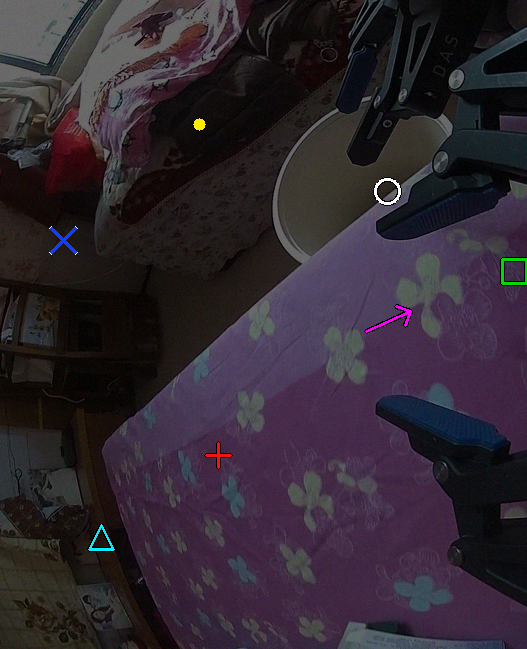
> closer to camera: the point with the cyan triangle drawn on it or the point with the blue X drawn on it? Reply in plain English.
Comparing how far the point with the cyan triangle drawn on it and the point with the blue X drawn on it are from the camera, the nearer is the point with the cyan triangle drawn on it.
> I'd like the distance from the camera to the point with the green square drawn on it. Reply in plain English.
From where the picture was taken, the point with the green square drawn on it is about 12.4 cm away.
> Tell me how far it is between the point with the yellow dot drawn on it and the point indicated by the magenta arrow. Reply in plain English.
The real-world distance between the point with the yellow dot drawn on it and the point indicated by the magenta arrow is approximately 55.4 cm.
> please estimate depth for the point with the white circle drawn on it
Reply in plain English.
The z-distance from the camera to the point with the white circle drawn on it is 48.3 cm.
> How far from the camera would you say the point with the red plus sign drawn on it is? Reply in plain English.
The depth at the point with the red plus sign drawn on it is 28.7 cm.
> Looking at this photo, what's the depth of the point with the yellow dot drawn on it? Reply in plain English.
Looking through the camera, the point with the yellow dot drawn on it is about 49.8 cm away.
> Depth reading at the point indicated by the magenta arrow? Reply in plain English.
The range from the camera to the point indicated by the magenta arrow is 17.0 cm.
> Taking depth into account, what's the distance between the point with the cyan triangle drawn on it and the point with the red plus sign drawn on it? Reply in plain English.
A string stretched from the point with the cyan triangle drawn on it to the point with the red plus sign drawn on it would measure 119.9 cm.
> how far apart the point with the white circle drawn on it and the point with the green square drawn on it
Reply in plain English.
The 3D distance between the point with the white circle drawn on it and the point with the green square drawn on it comes to 42.7 cm.
